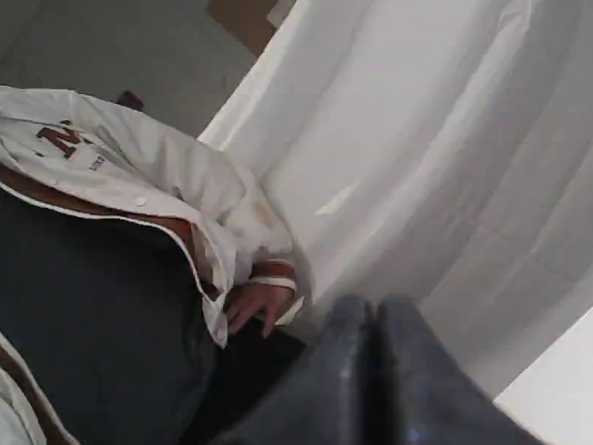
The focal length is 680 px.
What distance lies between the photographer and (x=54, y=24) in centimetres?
370.7

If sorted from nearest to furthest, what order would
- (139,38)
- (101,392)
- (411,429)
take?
(411,429) < (101,392) < (139,38)

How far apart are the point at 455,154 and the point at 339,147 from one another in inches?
6.98

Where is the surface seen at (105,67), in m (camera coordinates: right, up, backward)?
(-1.001, 0.822, -3.685)

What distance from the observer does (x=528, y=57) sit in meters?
0.904

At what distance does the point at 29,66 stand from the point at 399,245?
3.374 m

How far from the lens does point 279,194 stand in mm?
1059

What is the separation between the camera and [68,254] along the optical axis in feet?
2.719

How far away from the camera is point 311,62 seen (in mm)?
1011

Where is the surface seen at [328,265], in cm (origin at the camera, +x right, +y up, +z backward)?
(4.9, -6.5, -102.5)

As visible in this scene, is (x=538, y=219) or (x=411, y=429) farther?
(x=538, y=219)

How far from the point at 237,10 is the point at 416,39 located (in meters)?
2.518

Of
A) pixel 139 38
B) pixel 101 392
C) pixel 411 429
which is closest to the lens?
pixel 411 429

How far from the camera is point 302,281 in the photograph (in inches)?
41.00

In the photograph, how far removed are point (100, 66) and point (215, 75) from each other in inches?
26.14

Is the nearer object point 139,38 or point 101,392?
point 101,392

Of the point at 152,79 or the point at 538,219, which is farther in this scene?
the point at 152,79

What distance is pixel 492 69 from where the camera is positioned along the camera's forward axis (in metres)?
0.916

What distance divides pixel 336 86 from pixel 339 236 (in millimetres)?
226

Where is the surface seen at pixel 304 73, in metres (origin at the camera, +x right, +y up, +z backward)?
(0.012, 0.225, -1.016)

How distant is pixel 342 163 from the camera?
101.1 cm

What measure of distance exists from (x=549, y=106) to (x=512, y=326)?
1.123 feet

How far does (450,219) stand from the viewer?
3.194 ft
